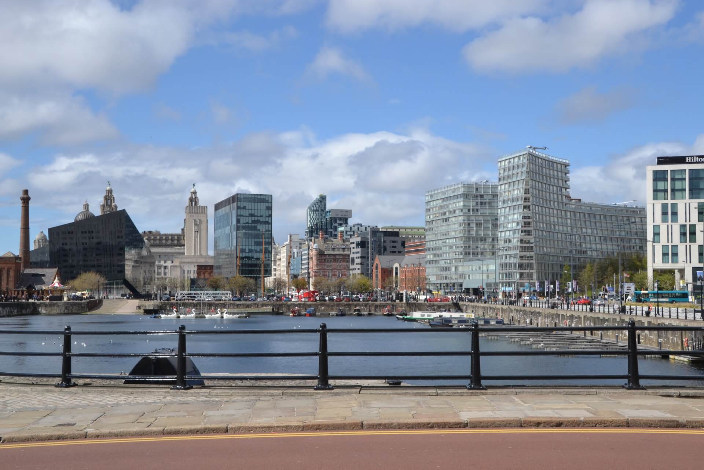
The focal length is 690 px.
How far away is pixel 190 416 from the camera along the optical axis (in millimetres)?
12203

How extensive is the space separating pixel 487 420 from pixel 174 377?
23.7 ft

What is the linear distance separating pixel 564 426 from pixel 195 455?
5985mm

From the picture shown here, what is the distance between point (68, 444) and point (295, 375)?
5.47 m

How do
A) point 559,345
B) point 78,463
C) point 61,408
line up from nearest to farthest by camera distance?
point 78,463 < point 61,408 < point 559,345

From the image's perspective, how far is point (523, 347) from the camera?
76812mm

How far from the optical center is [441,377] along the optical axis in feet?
47.9

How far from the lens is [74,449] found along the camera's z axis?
10422mm

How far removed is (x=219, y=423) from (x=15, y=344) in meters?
76.3

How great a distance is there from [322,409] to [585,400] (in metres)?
5.09

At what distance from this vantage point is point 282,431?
11266 mm

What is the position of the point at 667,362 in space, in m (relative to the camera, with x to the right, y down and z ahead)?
(26.30, 10.63, 57.25)

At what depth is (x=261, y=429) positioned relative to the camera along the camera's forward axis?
11273mm

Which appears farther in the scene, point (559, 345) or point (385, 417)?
point (559, 345)

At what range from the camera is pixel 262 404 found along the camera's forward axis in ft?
43.9

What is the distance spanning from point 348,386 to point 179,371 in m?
3.74

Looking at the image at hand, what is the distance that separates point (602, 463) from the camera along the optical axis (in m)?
9.10

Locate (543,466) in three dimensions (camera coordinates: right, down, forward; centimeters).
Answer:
(251, 303, 900)

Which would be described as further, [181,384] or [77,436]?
[181,384]

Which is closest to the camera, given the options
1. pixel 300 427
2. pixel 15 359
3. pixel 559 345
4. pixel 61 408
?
pixel 300 427

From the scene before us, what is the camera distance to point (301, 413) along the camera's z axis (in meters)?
12.3

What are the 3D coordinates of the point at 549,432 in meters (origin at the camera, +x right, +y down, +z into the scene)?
(3.17, 3.17, 11.02)

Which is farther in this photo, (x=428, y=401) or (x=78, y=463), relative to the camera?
(x=428, y=401)
